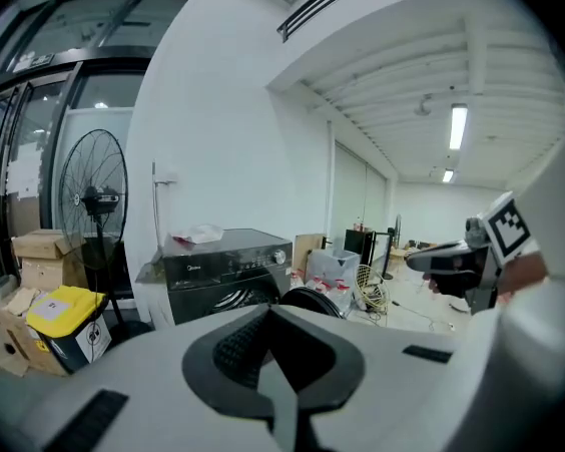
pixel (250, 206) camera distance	1.46 meters
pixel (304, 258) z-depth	2.03 meters
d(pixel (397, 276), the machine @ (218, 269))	4.23 meters
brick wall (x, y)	not in view
